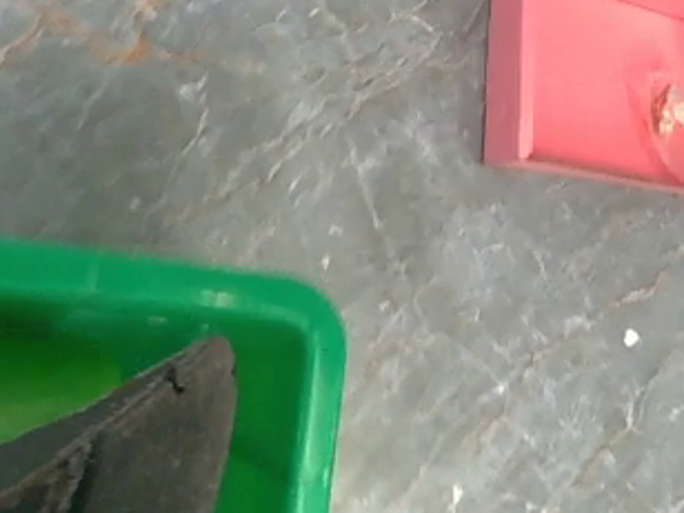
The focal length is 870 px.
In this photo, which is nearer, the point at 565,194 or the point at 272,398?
the point at 272,398

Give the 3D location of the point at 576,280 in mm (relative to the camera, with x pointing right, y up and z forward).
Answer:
(92, -10, 333)

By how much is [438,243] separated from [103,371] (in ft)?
0.440

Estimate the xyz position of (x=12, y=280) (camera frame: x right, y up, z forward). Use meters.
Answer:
(-0.070, -0.005, 0.200)

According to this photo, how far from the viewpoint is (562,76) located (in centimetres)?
33.0

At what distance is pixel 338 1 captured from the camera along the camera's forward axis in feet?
0.974

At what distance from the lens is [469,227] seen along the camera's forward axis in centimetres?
31.4

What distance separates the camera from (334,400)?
225 mm

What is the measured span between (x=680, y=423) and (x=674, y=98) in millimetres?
138

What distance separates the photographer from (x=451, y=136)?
12.30 inches

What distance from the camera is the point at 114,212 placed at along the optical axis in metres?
0.267

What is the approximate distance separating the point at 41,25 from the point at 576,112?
0.191 metres

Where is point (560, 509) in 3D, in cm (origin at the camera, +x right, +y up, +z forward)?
(8.4, -9.7, 32.6)

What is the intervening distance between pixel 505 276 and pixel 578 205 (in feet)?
0.147

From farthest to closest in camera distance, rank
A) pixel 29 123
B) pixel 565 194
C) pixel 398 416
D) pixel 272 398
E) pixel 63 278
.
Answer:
pixel 565 194 → pixel 398 416 → pixel 29 123 → pixel 272 398 → pixel 63 278

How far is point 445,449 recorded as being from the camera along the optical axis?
1.008 feet

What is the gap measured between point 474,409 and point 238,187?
0.115m

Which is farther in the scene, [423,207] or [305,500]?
[423,207]

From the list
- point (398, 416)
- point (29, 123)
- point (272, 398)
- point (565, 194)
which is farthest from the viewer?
point (565, 194)

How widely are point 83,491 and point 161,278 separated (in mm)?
114

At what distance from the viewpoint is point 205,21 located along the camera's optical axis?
0.279m

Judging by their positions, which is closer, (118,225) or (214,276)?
(214,276)

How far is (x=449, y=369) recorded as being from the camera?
309mm
